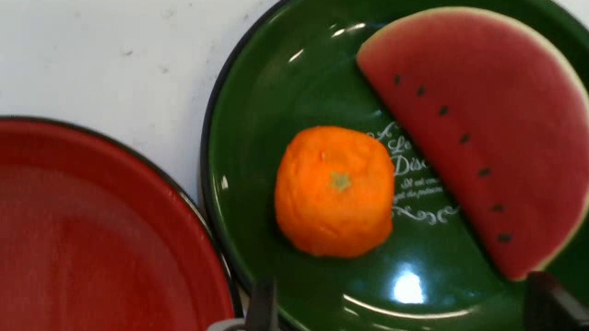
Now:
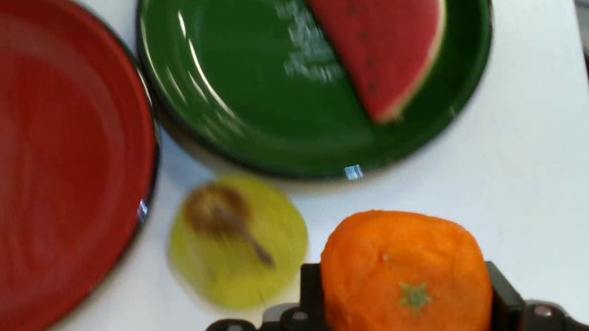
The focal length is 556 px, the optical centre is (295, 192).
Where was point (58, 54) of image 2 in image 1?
[108, 217]
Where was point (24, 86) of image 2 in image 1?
[67, 257]
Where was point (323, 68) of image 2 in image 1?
[432, 210]
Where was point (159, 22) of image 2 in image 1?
[228, 169]
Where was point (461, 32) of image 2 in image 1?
out of view
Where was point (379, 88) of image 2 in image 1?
[513, 239]
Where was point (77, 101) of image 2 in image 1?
[133, 274]
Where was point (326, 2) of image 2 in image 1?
[431, 129]
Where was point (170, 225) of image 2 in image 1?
out of view
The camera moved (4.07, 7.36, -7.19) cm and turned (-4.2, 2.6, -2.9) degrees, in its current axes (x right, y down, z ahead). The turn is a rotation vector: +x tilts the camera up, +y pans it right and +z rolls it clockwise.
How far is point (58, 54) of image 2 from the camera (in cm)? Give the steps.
Same point in image 1: (108, 217)
Lens distortion: small
Without the rotation = (108, 217) rotated by (4.2, -2.6, 2.9) degrees = (79, 166)
Parallax in y = 166 - 54 = 112 px
Pixels from centre = 166 - 192 = -26 px
Depth = (focal length × move down - pixels from centre × move ahead) / parallax = (556 × 7.36 - (-26) × (-7.19)) / 112 = (4092.16 - 186.94) / 112 = 3905.22 / 112 = 34.9 cm
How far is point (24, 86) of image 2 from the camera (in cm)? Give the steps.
Same point in image 1: (67, 257)
Lens distortion: small
Without the rotation = (67, 257) rotated by (4.2, -2.6, 2.9) degrees = (36, 204)
Parallax in y = 204 - 86 = 118 px
Pixels from centre = 204 - 192 = 12 px
Depth = (focal length × move down - pixels from centre × move ahead) / parallax = (556 × 7.36 - 12 × (-7.19)) / 118 = (4092.16 - (-86.28)) / 118 = 4178.44 / 118 = 35.4 cm
